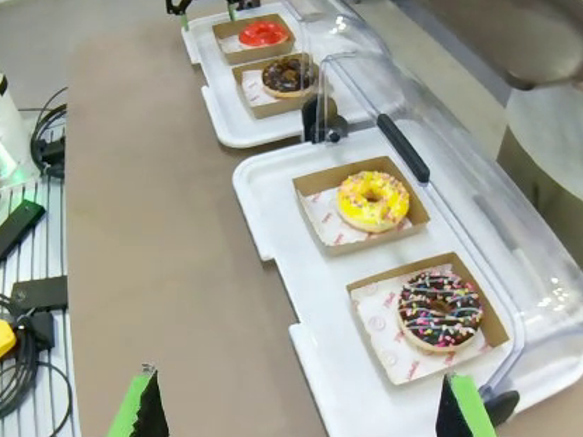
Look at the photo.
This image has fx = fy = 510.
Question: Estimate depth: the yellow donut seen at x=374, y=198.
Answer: Roughly 0.661 m.

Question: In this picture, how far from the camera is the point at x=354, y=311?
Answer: Roughly 0.568 m.

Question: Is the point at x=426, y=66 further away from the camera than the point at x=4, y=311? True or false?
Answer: True.

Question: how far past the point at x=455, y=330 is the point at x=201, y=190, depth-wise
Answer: Roughly 0.214 m.

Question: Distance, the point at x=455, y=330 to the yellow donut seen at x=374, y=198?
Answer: Roughly 0.218 m.

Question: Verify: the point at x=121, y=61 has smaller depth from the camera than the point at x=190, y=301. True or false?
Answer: False.

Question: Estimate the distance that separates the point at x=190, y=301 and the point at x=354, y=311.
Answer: Roughly 0.196 m.

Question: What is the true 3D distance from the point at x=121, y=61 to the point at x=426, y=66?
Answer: Roughly 1.915 m.

